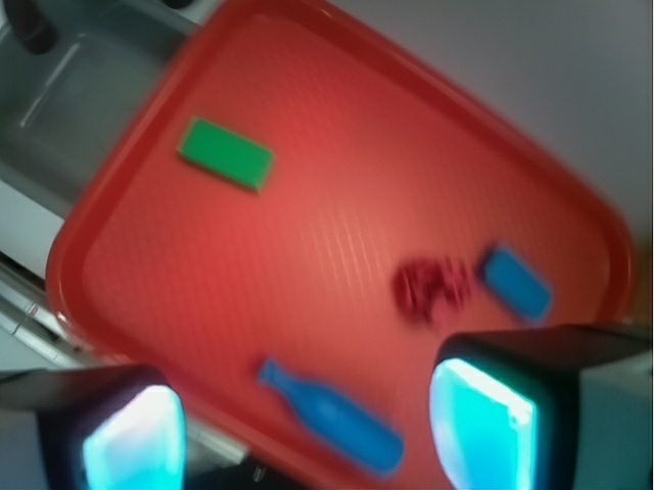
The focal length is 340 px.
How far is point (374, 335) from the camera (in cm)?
24.6
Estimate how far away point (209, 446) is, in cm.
22.7
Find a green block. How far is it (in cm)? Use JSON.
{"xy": [212, 147], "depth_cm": 22.9}
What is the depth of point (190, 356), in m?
0.23
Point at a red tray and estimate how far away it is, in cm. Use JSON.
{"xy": [196, 276], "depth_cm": 23.4}
